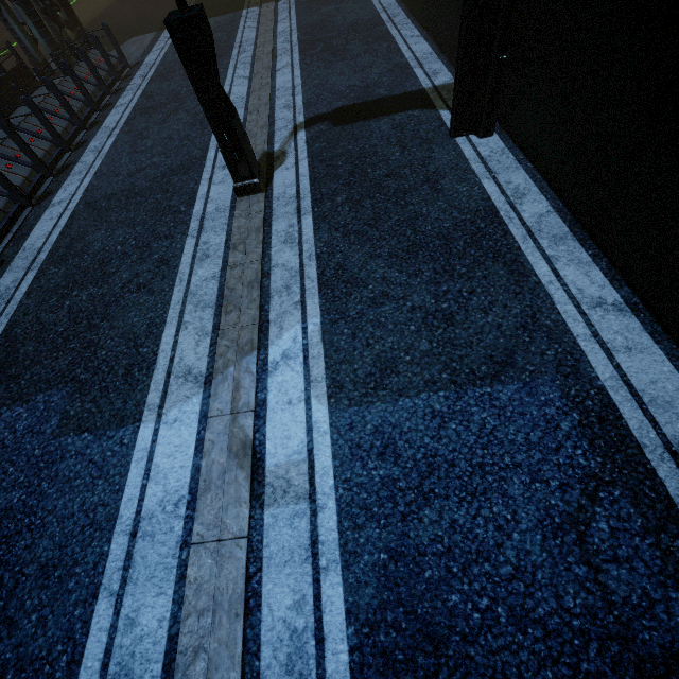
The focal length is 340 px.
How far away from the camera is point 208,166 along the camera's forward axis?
7258 millimetres

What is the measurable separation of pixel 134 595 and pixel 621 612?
394 centimetres

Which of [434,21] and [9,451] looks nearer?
[9,451]

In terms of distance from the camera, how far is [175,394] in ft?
13.6

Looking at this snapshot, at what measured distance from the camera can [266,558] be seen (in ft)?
10.0

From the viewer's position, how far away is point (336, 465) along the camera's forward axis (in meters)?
3.38

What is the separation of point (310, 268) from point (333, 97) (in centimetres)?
577

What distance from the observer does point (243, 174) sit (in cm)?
602

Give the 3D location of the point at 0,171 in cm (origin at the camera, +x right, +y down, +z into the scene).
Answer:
(-684, -339, 685)

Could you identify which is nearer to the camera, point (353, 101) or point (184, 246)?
point (184, 246)

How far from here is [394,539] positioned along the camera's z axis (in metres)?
2.96

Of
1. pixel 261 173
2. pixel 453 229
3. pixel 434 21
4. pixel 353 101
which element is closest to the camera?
pixel 453 229

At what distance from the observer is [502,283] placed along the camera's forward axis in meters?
4.30

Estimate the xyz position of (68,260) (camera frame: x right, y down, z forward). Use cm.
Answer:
(-488, -142, 612)

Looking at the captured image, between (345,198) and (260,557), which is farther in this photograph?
(345,198)

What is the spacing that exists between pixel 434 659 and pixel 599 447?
225 cm

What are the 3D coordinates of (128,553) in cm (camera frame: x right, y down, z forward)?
(-201, 204, 323)

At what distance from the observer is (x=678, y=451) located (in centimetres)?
299

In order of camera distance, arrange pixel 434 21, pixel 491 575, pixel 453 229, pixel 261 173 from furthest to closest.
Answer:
pixel 434 21 → pixel 261 173 → pixel 453 229 → pixel 491 575

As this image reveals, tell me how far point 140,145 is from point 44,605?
30.2 ft

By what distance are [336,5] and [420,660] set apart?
17.8m

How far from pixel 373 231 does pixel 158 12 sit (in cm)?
2114

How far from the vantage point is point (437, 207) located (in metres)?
5.32
